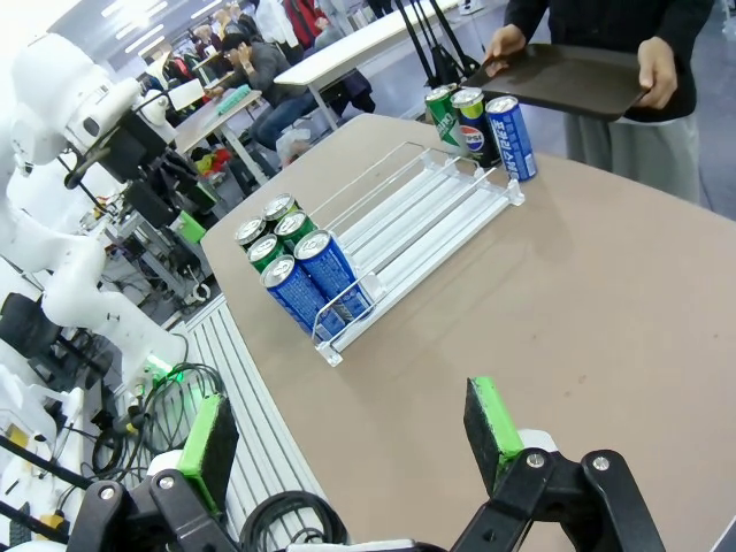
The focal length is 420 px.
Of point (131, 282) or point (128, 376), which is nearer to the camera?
point (128, 376)

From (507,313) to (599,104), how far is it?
39.4 centimetres

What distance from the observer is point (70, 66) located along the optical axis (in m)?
0.336

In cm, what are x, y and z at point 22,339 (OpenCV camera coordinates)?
(-251.7, 38.3, 227.4)

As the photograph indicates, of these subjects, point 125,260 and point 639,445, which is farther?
point 125,260

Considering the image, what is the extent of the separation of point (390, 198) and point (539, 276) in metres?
0.346

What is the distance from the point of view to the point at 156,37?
4.426 m

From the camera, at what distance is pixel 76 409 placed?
95.8cm

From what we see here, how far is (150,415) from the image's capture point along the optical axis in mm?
869

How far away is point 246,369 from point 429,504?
580 mm

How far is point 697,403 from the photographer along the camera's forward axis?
30.3 cm

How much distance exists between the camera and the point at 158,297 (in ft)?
9.654

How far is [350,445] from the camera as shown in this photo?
0.463 m

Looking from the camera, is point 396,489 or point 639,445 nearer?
point 639,445

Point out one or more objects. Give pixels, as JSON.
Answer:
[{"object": "clear plastic three-lane can rack", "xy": [426, 212]}]

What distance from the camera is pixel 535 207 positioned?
580 mm

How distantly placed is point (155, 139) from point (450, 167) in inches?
19.33

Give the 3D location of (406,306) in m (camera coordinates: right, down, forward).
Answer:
(0.051, 0.027, 0.569)
